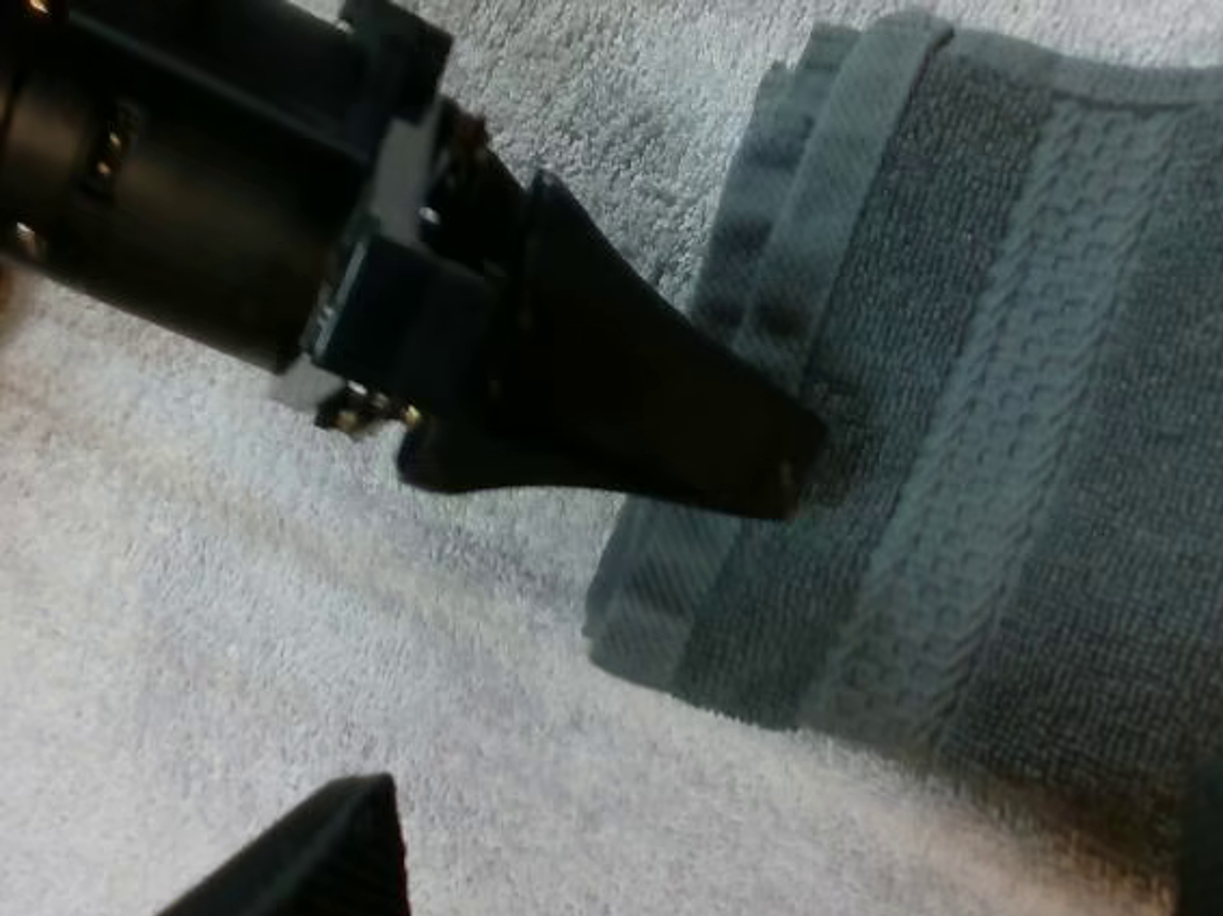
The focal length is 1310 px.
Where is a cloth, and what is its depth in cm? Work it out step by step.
Location: (1064, 292)
Edges: (922, 757), (1152, 73)
Size in pixels = √((1152 − 922)² + (757 − 73)²) = 722 px
True size ≈ 15.1 cm
Distance from the camera = focal length × true size / size in pixels = 1310 × 15.1 / 722 = 27.4 cm
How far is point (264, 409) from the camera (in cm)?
36.4
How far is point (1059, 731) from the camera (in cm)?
26.4
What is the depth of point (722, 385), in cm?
24.5
